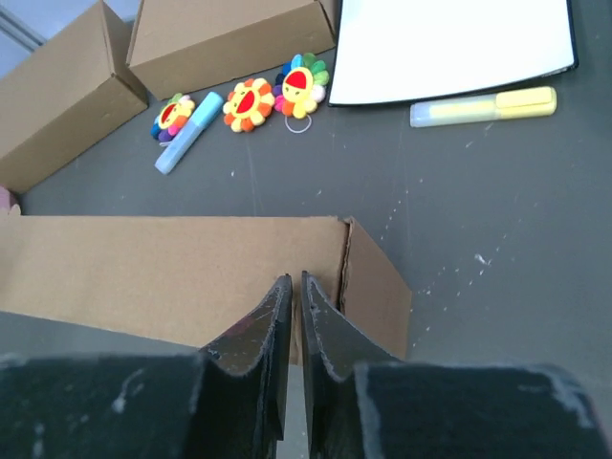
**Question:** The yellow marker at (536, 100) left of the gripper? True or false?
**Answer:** false

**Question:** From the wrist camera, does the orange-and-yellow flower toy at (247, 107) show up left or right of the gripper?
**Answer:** left

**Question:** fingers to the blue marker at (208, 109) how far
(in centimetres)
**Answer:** 36.7

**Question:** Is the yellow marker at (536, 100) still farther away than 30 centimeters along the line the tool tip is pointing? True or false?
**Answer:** false

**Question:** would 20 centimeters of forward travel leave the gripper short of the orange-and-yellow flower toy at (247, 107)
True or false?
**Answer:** true

